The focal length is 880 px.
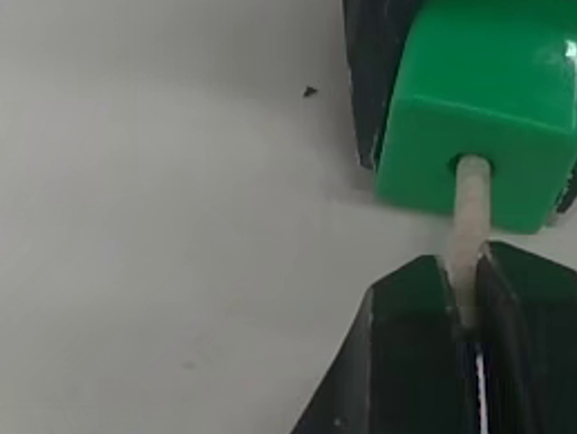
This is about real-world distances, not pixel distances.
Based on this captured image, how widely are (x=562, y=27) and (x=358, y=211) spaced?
4.4 centimetres

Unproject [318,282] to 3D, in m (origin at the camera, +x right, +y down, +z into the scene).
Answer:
(0.005, 0.010, 0.137)

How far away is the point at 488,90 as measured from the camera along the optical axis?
0.125 meters

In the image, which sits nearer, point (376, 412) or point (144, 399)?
point (376, 412)

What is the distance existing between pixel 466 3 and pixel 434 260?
2.20 inches

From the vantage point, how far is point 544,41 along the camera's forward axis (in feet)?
0.427

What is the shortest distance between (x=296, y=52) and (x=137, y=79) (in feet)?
0.094

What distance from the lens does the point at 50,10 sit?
16.8 cm

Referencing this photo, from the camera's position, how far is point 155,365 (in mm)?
130

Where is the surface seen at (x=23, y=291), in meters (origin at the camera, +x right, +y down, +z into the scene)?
(-0.039, 0.011, 0.137)

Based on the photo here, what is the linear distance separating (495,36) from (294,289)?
0.049 metres

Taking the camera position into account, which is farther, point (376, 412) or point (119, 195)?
point (119, 195)

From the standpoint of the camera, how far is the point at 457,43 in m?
0.130

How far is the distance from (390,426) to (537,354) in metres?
0.015

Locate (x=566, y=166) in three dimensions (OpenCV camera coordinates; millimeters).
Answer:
(41, -7, 127)

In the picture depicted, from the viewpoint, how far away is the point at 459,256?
0.368 ft

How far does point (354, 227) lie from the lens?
143 mm

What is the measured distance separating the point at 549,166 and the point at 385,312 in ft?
0.198

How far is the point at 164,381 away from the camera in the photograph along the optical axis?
0.129 meters

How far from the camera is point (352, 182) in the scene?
0.147 metres
